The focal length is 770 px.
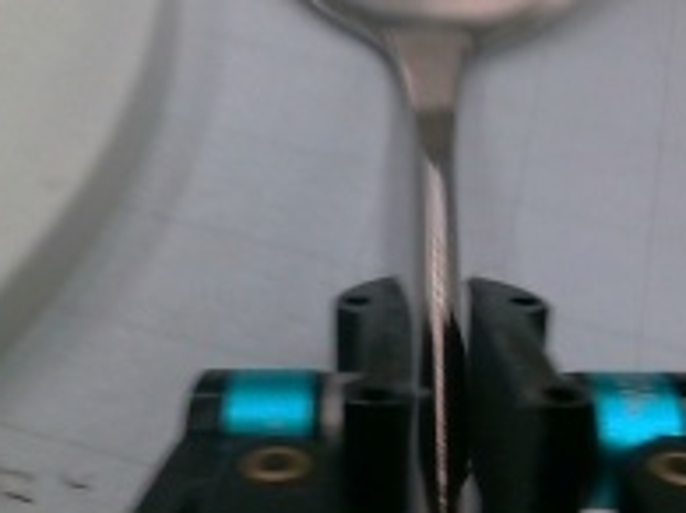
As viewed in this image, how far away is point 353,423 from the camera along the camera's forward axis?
7.4 cm

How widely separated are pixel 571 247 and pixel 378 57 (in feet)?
0.172

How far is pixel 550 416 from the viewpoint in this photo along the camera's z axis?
71mm

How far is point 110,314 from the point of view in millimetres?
127

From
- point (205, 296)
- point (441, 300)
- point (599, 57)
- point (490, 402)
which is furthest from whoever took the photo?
point (599, 57)

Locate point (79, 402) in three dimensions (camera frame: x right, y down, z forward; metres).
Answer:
(-0.041, 0.023, 0.120)

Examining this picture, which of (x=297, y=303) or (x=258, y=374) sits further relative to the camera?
(x=297, y=303)

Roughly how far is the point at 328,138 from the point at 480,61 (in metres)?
0.036

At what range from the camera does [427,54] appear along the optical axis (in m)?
0.148

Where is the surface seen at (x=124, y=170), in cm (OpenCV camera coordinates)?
(-3.7, -1.4, 13.1)

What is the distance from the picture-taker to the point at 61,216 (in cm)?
12.2

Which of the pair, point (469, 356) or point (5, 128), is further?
point (5, 128)

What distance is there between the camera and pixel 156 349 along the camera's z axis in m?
0.124

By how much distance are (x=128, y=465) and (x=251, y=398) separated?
45mm

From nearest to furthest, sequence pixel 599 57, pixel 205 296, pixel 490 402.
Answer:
pixel 490 402 → pixel 205 296 → pixel 599 57

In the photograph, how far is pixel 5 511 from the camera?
11.1cm

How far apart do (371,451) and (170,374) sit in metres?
0.057

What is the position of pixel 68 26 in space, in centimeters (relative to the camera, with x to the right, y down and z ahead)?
(-4.9, -4.1, 14.0)

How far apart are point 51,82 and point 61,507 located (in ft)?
0.234

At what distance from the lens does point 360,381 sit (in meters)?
0.078

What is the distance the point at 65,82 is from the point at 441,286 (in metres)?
0.075

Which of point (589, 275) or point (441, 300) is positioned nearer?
point (441, 300)

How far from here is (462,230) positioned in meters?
0.136
